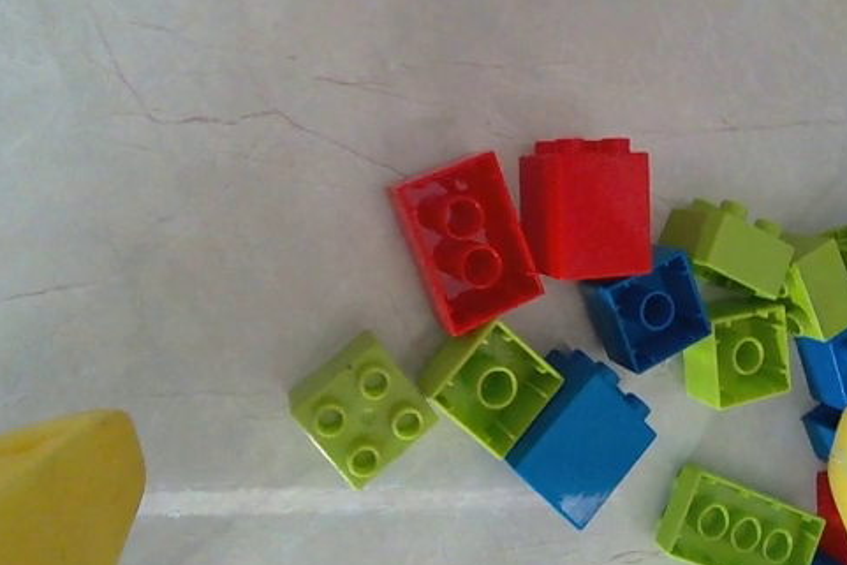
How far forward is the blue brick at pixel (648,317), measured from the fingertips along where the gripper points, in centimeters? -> 12.2 cm
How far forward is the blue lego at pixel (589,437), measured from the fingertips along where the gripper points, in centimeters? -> 8.7 cm
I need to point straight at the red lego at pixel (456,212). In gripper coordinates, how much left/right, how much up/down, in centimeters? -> 0.7 cm left / 2.7 cm down
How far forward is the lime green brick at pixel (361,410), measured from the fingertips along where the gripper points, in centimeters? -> 8.4 cm
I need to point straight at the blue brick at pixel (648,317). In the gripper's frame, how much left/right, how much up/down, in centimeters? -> 5.7 cm right / 7.1 cm down
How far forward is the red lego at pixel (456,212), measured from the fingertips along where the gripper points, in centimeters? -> 11.7 cm
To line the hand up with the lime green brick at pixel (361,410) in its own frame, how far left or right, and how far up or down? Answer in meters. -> 0.035 m left / 0.076 m down
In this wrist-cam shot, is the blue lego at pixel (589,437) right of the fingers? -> yes
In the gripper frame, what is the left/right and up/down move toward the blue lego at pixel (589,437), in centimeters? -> 3.3 cm right / 9.0 cm down
